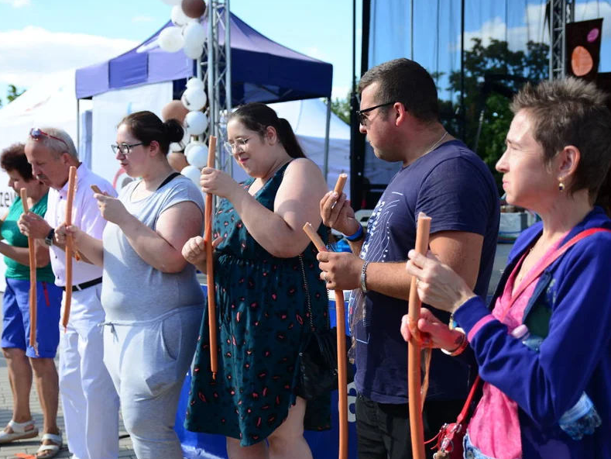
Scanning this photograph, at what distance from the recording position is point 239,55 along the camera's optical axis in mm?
8456

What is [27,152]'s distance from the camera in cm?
372

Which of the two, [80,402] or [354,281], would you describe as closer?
[354,281]

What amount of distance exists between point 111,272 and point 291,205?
0.99 meters

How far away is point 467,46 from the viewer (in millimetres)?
9184

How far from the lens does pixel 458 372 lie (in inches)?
76.9

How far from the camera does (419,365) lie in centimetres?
154

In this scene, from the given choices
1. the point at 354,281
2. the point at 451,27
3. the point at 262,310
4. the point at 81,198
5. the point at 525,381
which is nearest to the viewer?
the point at 525,381

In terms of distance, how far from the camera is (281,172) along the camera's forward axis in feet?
8.67

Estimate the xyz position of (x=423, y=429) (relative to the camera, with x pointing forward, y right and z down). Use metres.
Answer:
(1.94, 0.32, 0.55)

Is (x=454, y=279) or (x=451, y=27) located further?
(x=451, y=27)

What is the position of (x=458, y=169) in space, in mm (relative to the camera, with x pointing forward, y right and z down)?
(1880, 400, -157)

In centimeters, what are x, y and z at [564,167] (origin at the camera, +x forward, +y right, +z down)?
(143, 51, -12)

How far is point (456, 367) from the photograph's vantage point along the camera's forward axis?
1.95 metres

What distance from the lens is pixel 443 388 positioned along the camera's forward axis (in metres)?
1.93

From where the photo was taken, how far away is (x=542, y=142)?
1.44 meters

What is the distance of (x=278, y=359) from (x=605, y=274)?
1.49m

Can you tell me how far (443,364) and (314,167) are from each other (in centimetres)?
97

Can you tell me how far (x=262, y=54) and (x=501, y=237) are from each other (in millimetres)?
4358

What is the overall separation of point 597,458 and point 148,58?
26.7ft

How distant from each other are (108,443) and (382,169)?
227 inches

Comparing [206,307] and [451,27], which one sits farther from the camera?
[451,27]

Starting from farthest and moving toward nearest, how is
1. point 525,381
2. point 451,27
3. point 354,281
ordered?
1. point 451,27
2. point 354,281
3. point 525,381
